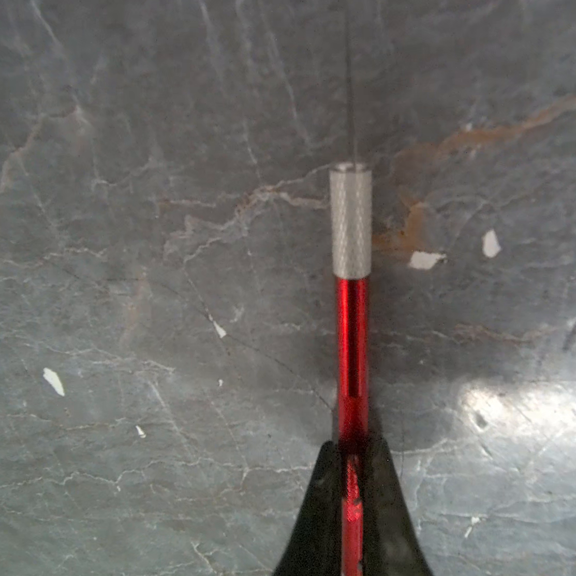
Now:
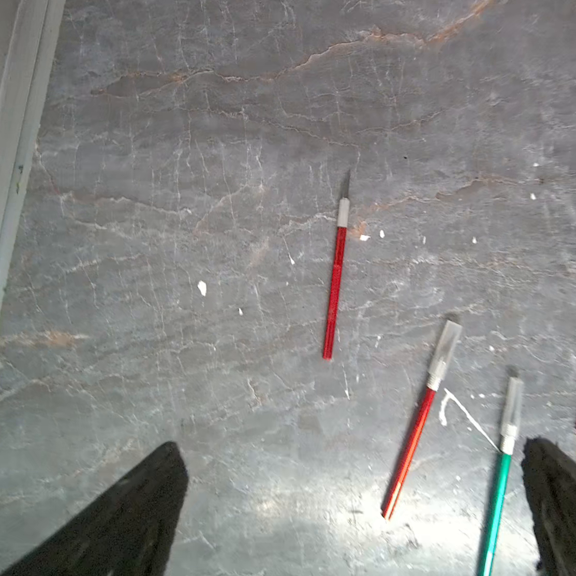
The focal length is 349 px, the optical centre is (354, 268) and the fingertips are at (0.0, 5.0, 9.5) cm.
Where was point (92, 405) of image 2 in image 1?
out of view
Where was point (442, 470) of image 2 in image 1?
out of view
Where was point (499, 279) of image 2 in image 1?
out of view
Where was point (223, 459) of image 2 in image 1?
out of view
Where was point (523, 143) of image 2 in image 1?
out of view
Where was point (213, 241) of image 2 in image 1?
[33, 283]
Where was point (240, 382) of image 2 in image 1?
[181, 545]
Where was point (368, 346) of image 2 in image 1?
[445, 533]
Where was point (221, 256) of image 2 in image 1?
[61, 316]
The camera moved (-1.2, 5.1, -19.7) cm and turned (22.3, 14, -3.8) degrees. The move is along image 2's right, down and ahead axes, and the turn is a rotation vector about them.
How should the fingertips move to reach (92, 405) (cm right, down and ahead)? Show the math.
Match in image 1: out of view, so can't triangulate
Estimated depth ≈ 25.9 cm
Right of the camera ≈ -19.5 cm
Down from the camera ≈ 9.6 cm
From the fingertips = (right, down, depth) − fingertips = (-19.5, 9.6, 25.9) − (0.0, 5.0, 9.5) = (-19.5, 4.6, 16.4) cm
Between the fingers? no
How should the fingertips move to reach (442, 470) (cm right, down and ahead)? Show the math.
Match in image 1: out of view, so can't triangulate
Estimated depth ≈ 26.2 cm
Right of the camera ≈ 6.6 cm
Down from the camera ≈ 14.2 cm
From the fingertips = (right, down, depth) − fingertips = (6.6, 14.2, 26.2) − (0.0, 5.0, 9.5) = (6.6, 9.2, 16.7) cm
Between the fingers? no
